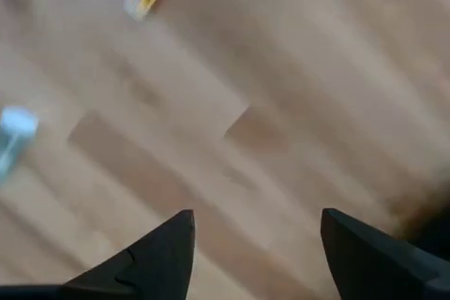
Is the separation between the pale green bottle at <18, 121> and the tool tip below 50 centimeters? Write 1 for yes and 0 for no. 1
